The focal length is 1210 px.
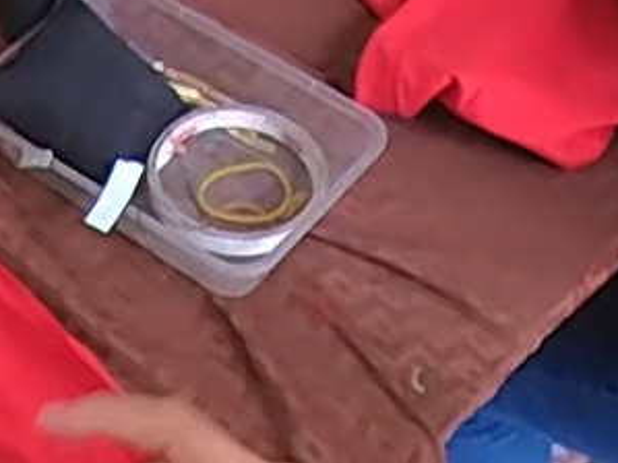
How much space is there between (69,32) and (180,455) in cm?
25.2

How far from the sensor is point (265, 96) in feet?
2.004

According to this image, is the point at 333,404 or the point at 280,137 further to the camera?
the point at 280,137

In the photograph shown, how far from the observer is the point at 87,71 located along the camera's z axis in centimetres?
55.8

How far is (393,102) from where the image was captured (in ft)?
1.979

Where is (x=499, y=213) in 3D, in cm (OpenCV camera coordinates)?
(8.9, -0.8, 59.4)

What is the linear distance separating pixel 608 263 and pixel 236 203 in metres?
0.178

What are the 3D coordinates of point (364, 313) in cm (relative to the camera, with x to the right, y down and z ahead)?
(2.5, 3.7, 55.5)

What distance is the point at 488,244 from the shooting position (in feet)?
1.899

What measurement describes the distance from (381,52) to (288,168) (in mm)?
75

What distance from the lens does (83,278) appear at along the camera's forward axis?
540mm

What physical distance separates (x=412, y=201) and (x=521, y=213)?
52 mm

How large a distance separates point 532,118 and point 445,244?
7.5 cm

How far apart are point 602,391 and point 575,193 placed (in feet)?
0.539

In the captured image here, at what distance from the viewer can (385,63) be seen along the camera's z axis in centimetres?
60.4

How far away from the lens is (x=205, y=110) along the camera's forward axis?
600 millimetres

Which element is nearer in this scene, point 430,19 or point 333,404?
point 333,404

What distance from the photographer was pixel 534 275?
1.889 ft

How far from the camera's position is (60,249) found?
1.795ft

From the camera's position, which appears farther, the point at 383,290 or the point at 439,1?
the point at 439,1

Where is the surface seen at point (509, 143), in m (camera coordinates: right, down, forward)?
(0.096, -0.043, 0.609)
